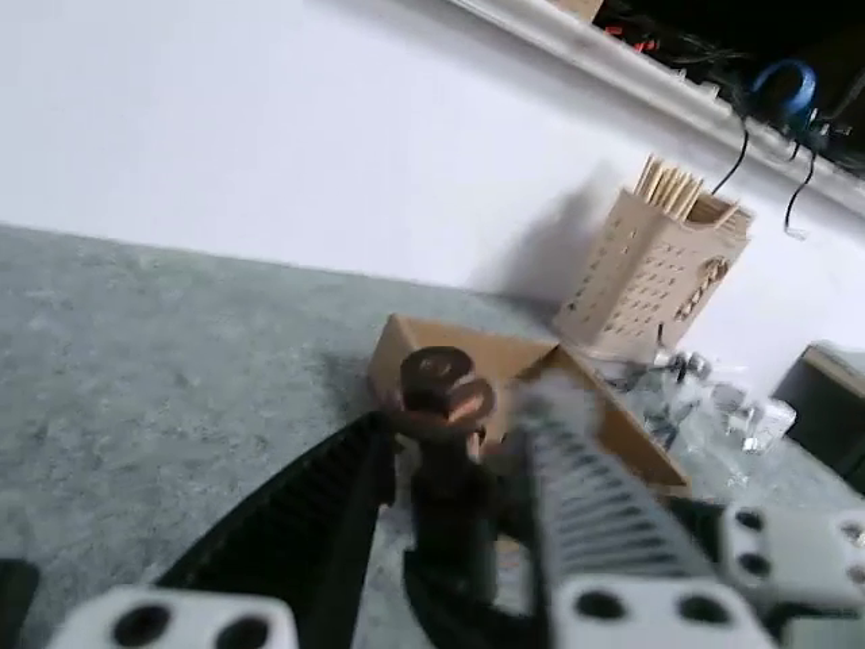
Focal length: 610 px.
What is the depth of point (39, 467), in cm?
25.5
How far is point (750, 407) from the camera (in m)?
0.527
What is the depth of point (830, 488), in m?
0.540
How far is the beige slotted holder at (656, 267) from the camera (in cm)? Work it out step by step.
Physical size ~ 12.2 cm
Edges: (593, 243), (706, 302)
Size in pixels = sqrt((706 - 593)**2 + (302 - 243)**2) = 127 px
Depth = focal length * physical size / size in pixels = 610 * 12.2 / 127 = 58.6 cm
